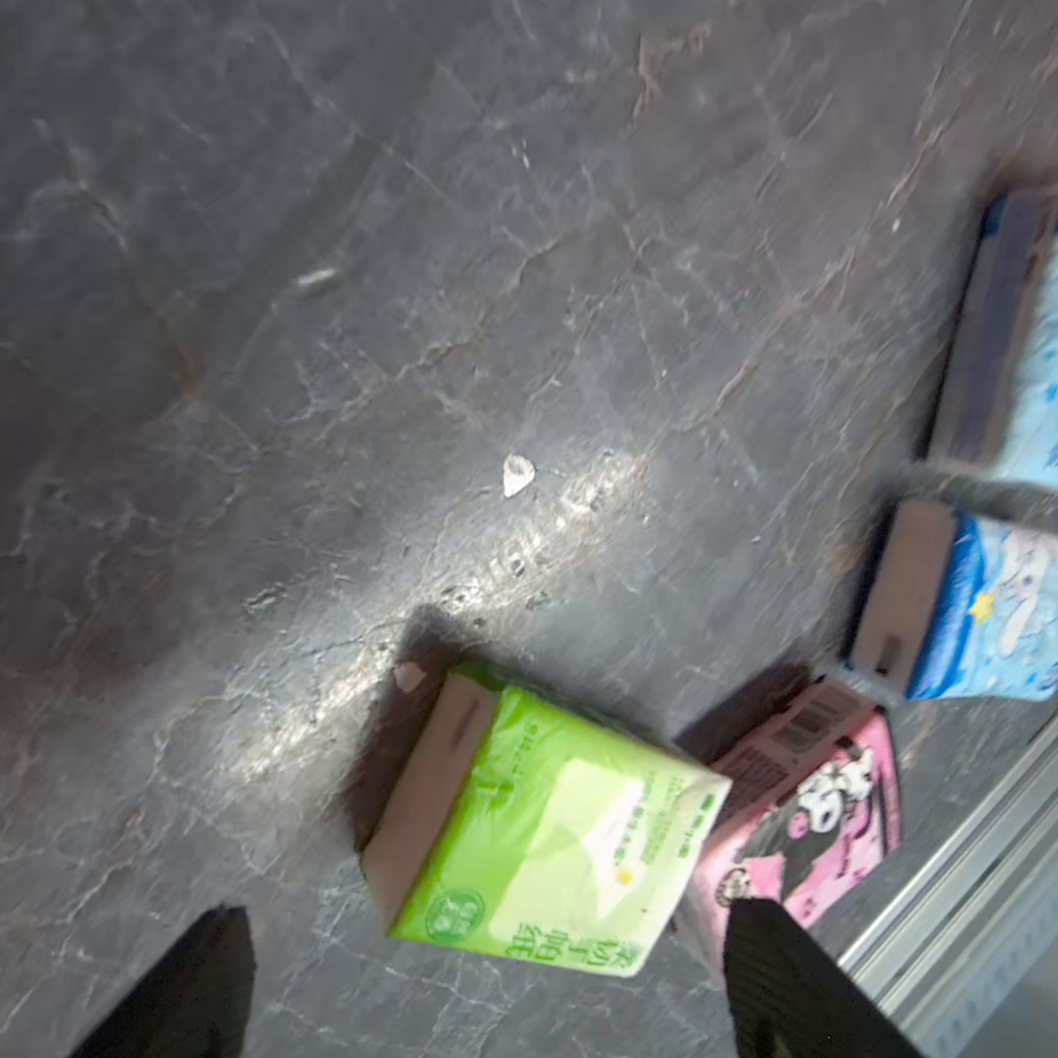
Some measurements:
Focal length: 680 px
How much jaw opening does the green packet @ (547, 823) require, in millimetres? A rough figure will do. Reply in plain English.

The physical width of the green packet @ (547, 823) comes out to 51 mm.

How far is the green packet @ (547, 823) from me, looking through this camera, in millimetres? A rough figure will do. Reply in plain English.

From the look of it, the green packet @ (547, 823) is 141 mm from the camera.

